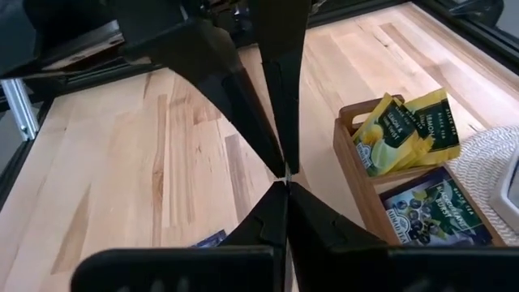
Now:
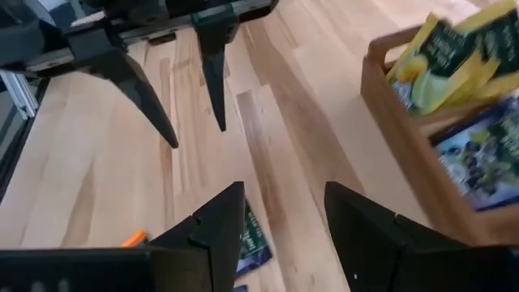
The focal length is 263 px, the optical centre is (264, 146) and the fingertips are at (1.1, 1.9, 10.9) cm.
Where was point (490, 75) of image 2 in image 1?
[428, 148]
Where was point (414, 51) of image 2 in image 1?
[374, 120]
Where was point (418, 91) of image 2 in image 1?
[375, 154]
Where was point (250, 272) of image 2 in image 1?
out of view
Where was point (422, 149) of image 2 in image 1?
[375, 203]
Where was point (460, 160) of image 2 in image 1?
[405, 213]
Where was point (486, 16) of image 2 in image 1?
[427, 101]
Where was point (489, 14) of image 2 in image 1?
[429, 100]
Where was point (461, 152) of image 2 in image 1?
[406, 207]
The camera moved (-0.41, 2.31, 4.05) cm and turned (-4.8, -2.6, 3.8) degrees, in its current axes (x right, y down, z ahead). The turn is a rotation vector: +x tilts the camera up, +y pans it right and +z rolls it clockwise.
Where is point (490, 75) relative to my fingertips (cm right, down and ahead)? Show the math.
In image 1: (428, 148)
Lens distortion: small
Corrected for the turn = (428, 148) rotated by (4.8, 2.6, -3.8) degrees = (445, 114)
Shift in x = 445 - 490 = -45 px
Pixels from centre = 445 - 264 = 181 px
Depth = (focal length * move right - pixels from centre * move ahead) / shift = (263 * (-0.41) - 181 * 4.05) / (-45) = (-107.83 - 733.05) / (-45) = -840.88 / (-45) = 18.7 cm
Right of the camera: about 16.2 cm
Down from the camera: about -5.2 cm
Offset = (right, down, depth) - fingertips = (16.2, -5.2, 18.7) - (1.1, 1.9, 10.9) = (15.1, -7.1, 7.8) cm
Would the fingertips close on that exact spot? no
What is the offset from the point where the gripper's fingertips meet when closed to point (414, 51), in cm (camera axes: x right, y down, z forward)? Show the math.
In image 1: (374, 120)
Lens distortion: small
Corrected for the turn = (374, 120) rotated by (4.8, 2.6, -3.8) degrees = (387, 89)
Shift in y = 89 - 51 = 38 px
Pixels from centre = 89 - 146 = -57 px
Depth = (focal length * move down - pixels from centre * move ahead) / shift = (263 * 2.31 - (-57) * 4.05) / 38 = (607.53 - (-230.85)) / 38 = 838.38 / 38 = 22.1 cm
Right of the camera: about 12.7 cm
Down from the camera: about -8.1 cm
Offset = (right, down, depth) - fingertips = (12.7, -8.1, 22.1) - (1.1, 1.9, 10.9) = (11.6, -10.0, 11.2) cm
Would the fingertips close on that exact spot? no
